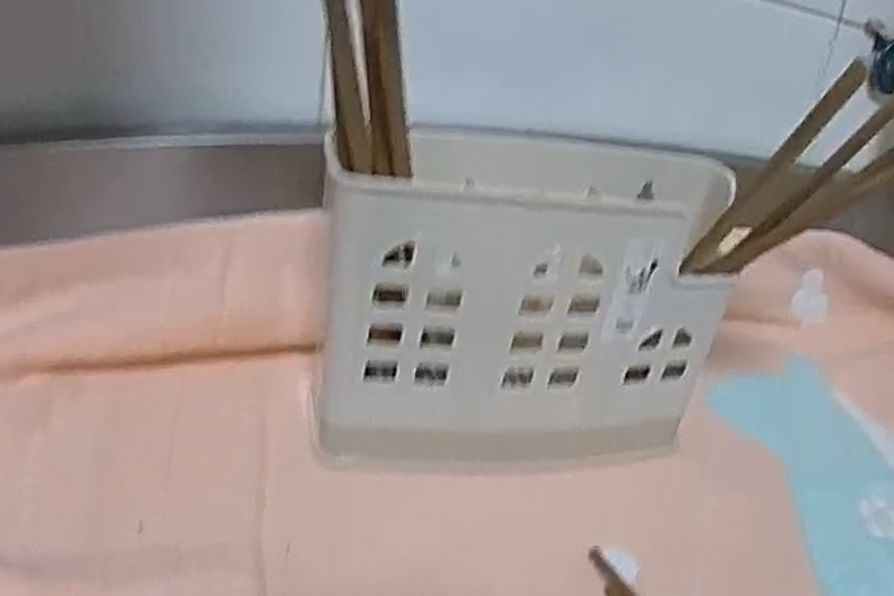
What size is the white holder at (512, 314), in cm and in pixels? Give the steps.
Real size ≈ 15.6 cm
Opposite edges: (520, 464), (531, 136)
Size in the image = √((531 − 520)² + (464 − 136)²) = 328 px
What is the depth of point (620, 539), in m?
0.364
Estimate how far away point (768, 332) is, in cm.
52.8
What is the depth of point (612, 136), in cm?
46.6
